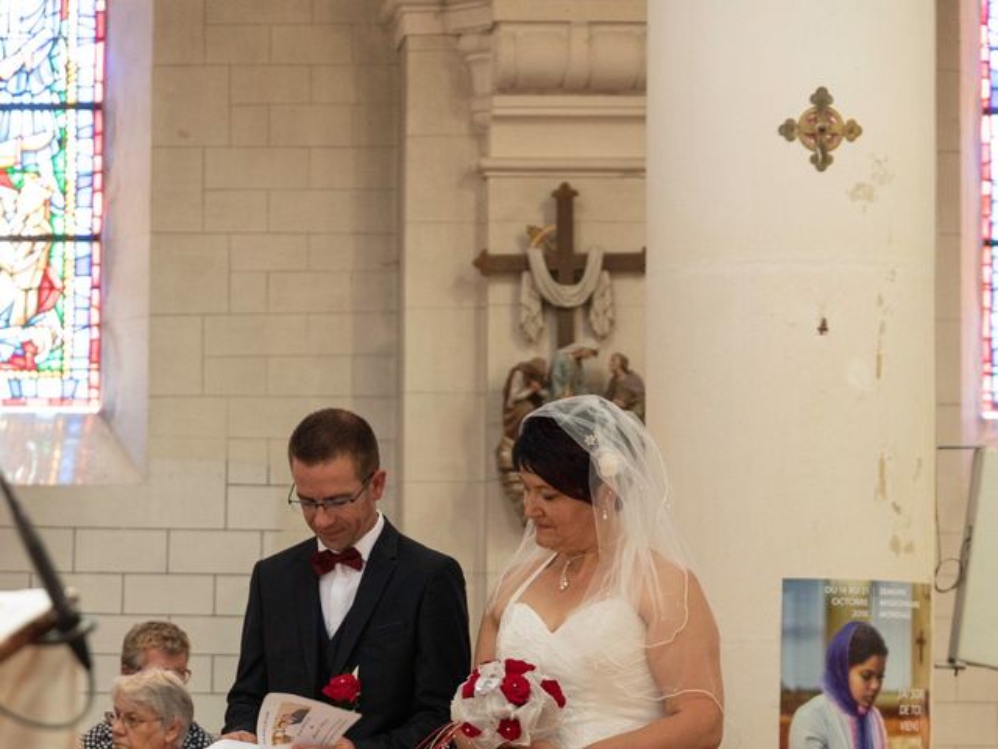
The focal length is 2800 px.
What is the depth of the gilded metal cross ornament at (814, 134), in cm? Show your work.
Edge pixels: (779, 136), (827, 88)
Real span: about 17.0 cm
Span in the image = sqrt((827 - 779)^2 + (136 - 88)^2) = 68 px
Distance = focal length * real span / span in the image = 2800 * 17.0 / 68 = 700.0 cm
